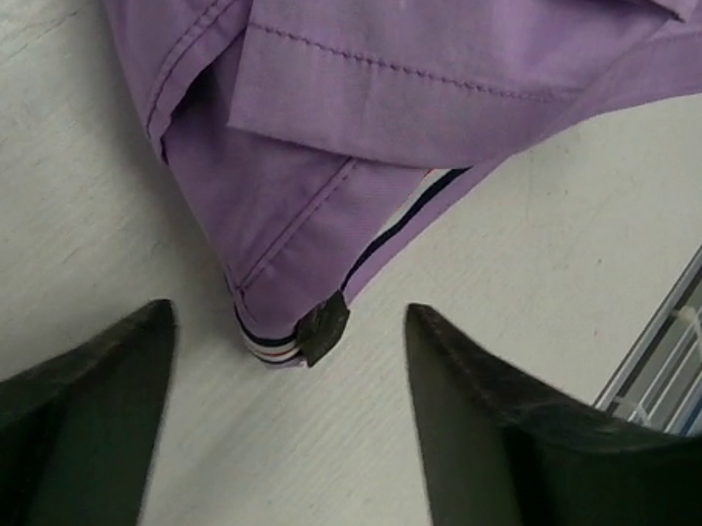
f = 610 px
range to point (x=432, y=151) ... 125 mm.
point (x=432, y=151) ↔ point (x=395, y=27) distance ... 26 mm.
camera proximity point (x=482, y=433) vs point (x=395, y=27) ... Point (x=482, y=433).
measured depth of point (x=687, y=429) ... 412 mm.
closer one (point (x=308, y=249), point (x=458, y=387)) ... Point (x=458, y=387).
